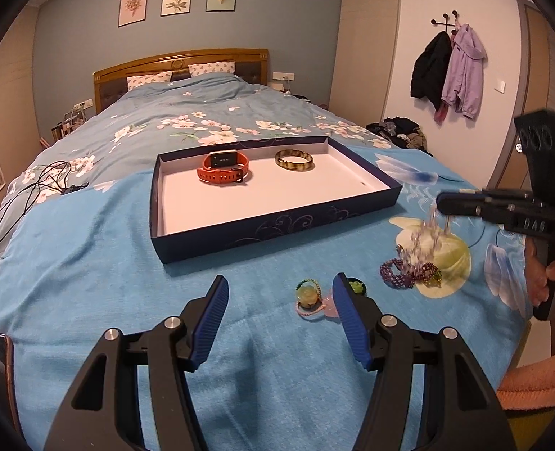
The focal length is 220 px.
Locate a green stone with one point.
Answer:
(357, 287)

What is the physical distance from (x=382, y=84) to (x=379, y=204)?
2050 mm

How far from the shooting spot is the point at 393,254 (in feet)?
0.682

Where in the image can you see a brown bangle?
[294,160]

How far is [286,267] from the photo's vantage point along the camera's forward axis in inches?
7.43

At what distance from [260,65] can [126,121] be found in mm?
1655

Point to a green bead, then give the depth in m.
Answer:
(307, 294), 0.159 m

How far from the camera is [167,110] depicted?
2.597 ft

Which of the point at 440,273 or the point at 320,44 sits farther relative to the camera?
the point at 320,44

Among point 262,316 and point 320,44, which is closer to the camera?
point 262,316

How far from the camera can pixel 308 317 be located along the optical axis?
0.501ft

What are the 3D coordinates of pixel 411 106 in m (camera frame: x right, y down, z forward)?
(1.122, -0.995, 1.416)

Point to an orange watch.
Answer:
(224, 166)

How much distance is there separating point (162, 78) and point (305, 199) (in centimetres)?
203.1

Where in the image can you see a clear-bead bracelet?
(427, 238)

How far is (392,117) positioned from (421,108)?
0.342m

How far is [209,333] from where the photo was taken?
8.3 cm

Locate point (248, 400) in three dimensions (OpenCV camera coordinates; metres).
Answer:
(-0.018, 0.106, 0.103)

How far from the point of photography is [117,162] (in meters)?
0.430

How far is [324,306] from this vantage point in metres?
0.154

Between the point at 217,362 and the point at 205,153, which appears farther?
the point at 205,153

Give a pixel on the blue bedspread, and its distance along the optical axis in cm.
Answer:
(98,260), 16.3 cm

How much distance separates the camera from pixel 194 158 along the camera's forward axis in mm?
305
